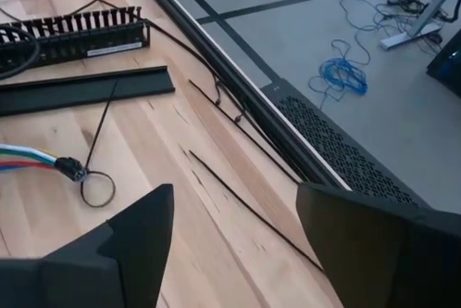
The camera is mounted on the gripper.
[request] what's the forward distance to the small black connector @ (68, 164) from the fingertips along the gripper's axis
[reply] roughly 20.9 centimetres
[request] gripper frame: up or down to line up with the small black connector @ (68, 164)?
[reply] down
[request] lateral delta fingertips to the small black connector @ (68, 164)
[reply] left by 16.6 centimetres
